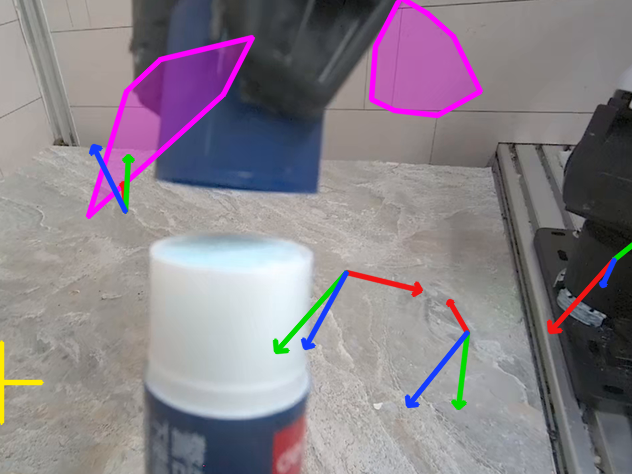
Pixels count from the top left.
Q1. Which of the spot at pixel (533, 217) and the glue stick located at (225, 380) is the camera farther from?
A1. spot at pixel (533, 217)

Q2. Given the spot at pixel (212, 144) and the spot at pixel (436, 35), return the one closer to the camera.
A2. spot at pixel (212, 144)

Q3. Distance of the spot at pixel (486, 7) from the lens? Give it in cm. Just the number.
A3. 61.3

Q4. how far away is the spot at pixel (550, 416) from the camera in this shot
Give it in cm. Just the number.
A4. 34.7

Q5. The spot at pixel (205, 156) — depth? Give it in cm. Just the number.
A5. 6.1

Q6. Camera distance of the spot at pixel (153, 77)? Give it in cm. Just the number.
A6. 7.3

